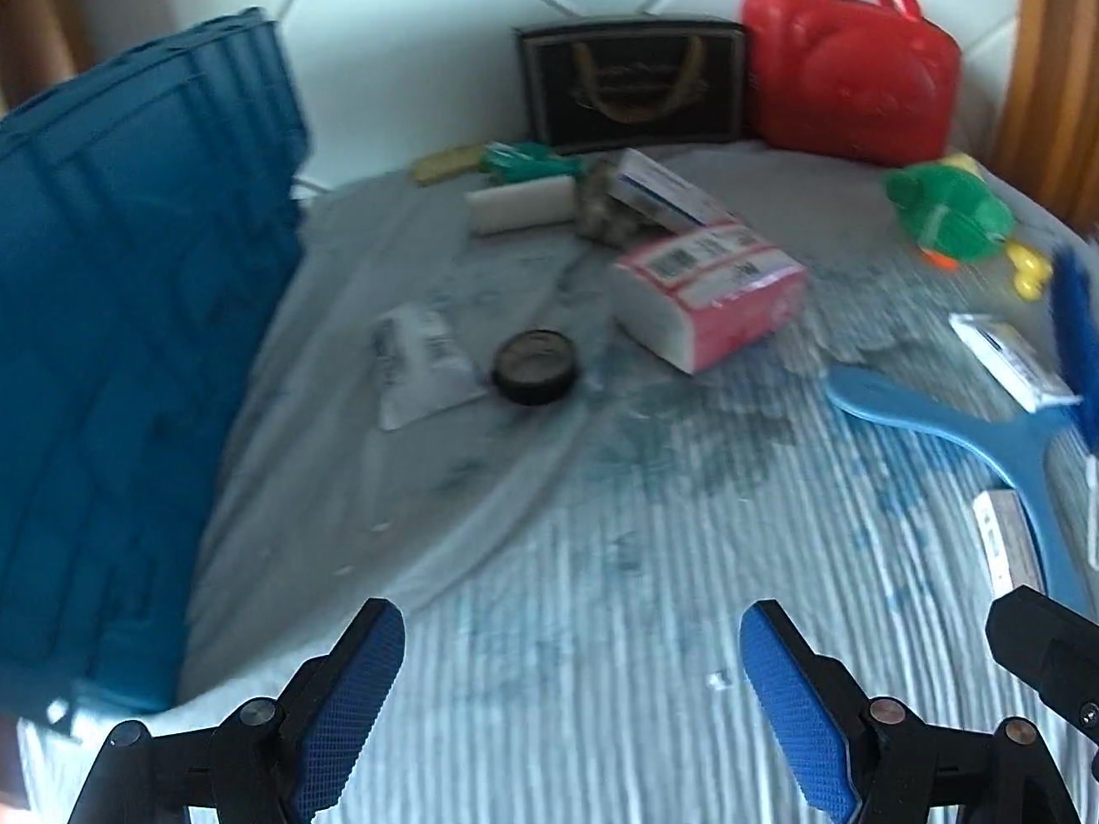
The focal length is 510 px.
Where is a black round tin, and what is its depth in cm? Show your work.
Pixel: (536, 367)
Endpoints: (491, 376), (577, 359)
Size in pixels = sqrt((577 - 491)^2 + (376 - 359)^2) = 88 px
Real size ≈ 5.7 cm
Depth = focal length * real size / size in pixels = 510 * 5.7 / 88 = 33.0 cm
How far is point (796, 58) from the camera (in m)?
0.417
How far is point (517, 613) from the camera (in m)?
0.252
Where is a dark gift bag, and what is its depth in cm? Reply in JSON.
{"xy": [632, 85], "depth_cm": 48.7}
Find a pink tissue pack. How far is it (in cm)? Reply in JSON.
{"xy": [709, 292], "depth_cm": 29.4}
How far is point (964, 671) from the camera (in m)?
0.198
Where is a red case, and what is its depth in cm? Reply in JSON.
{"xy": [849, 71], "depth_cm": 40.6}
